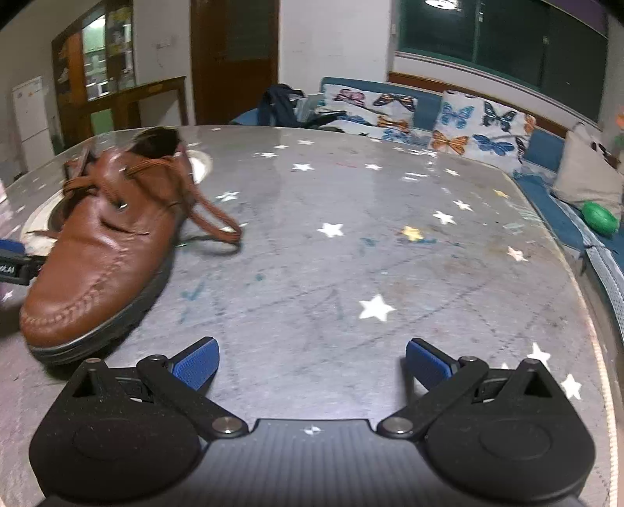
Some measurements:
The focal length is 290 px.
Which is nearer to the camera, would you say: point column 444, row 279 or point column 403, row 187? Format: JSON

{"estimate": "point column 444, row 279"}

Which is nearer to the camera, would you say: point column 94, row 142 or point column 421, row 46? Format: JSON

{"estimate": "point column 94, row 142"}

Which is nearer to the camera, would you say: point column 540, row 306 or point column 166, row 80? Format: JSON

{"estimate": "point column 540, row 306"}

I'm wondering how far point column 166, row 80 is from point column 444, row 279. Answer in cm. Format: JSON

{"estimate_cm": 259.6}

